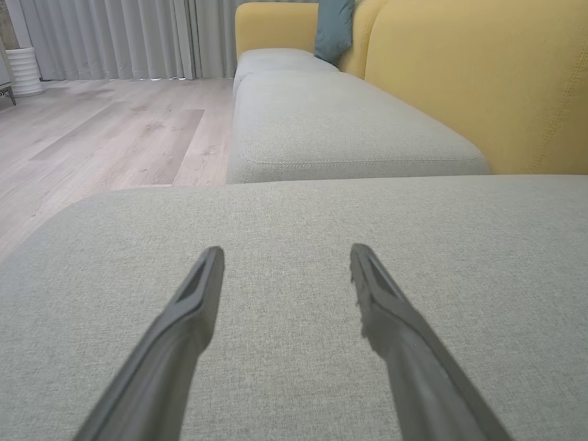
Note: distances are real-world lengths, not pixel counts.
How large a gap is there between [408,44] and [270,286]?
117.6cm

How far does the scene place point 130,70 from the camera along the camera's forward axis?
3.308m

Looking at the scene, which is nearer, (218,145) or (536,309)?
(536,309)

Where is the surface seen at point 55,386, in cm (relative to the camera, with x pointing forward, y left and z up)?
(20.1, 15.7, -11.0)

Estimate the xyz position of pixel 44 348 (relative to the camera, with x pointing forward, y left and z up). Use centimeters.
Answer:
(22.6, 18.3, -9.4)

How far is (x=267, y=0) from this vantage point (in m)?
3.206

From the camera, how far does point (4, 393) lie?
197 mm

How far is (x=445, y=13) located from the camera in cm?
93.9

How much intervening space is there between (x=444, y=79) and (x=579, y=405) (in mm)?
921

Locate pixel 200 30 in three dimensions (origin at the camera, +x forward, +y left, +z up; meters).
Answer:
(3.233, 0.942, 1.909)

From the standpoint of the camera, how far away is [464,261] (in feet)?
0.997

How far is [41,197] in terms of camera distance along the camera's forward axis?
1165 mm

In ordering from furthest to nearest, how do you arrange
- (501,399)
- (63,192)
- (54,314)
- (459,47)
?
(63,192) → (459,47) → (54,314) → (501,399)

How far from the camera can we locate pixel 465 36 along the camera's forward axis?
0.834m

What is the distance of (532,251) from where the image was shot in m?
0.317

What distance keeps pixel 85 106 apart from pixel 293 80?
191.0cm

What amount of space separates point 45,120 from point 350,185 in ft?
7.792

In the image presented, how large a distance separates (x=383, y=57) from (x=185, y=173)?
954mm

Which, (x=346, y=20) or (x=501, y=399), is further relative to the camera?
(x=346, y=20)

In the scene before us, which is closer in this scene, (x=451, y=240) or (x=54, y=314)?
(x=54, y=314)

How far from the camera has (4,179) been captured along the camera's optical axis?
128.7cm

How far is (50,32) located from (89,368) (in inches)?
160.96

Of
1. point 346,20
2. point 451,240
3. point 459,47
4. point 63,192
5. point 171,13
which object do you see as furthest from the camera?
point 171,13
